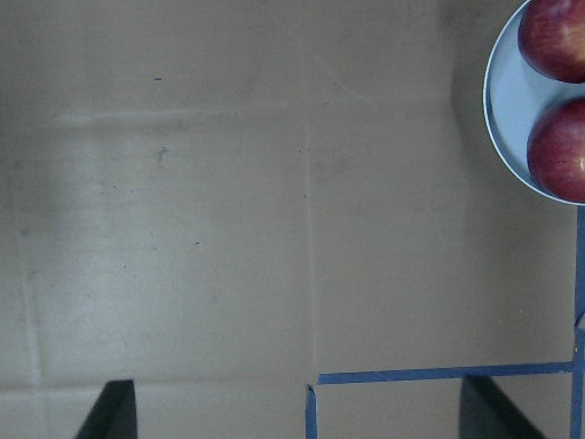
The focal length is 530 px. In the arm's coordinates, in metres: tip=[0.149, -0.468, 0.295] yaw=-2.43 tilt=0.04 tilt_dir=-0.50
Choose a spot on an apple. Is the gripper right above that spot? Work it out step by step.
Apple: at (569, 23)
Where the gripper would land: (277, 243)
Error right in the image ≈ 0.202 m
Error up in the image ≈ 0.160 m
Image right, in the arm's axes = (cos(yaw), sin(yaw)) = (cos(-2.43), sin(-2.43)) = (-0.757, -0.653)
Image up, in the arm's axes = (-sin(yaw), cos(yaw)) = (0.653, -0.757)
Move = error right × image right + error up × image up = 0.202 × (-0.757, -0.653) + 0.160 × (0.653, -0.757) = (-0.048, -0.253) m
New position = tip + move = (0.149, -0.468) + (-0.048, -0.253) = (0.101, -0.721) m
Distance to move = √((-0.048)² + (-0.253)²) = 0.258 m
Lined up (within 0.02 m)? 0.258 ≥ 0.02, so no
